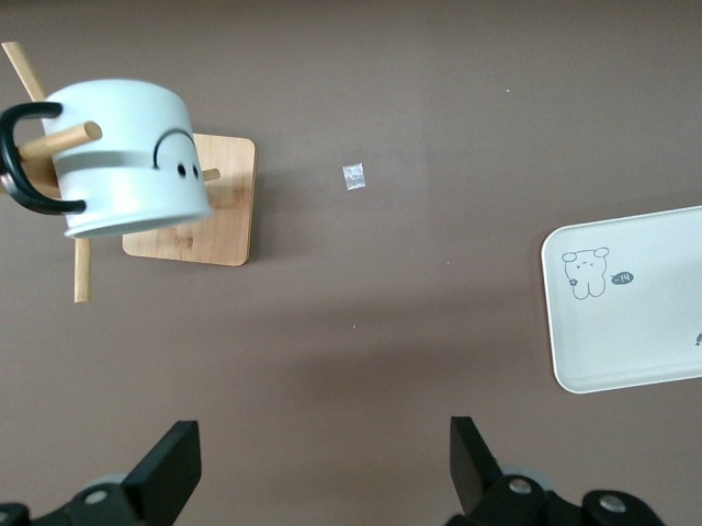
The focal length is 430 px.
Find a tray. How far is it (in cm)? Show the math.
Location: (622, 278)
Endpoints: (619, 219), (638, 384)
Apparent span = √((638 - 619)² + (384 - 219)²) = 166 px
True span ≈ 21.8 cm
Distance = focal length × true span / apparent span = 430 × 21.8 / 166 = 56.5 cm
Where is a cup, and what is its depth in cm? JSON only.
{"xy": [127, 181], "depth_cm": 24.6}
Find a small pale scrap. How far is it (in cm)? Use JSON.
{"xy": [354, 178], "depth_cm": 53.1}
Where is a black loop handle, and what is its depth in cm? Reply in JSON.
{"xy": [13, 178], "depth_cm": 21.5}
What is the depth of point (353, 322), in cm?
54.9
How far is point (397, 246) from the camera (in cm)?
53.9
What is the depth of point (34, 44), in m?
0.523
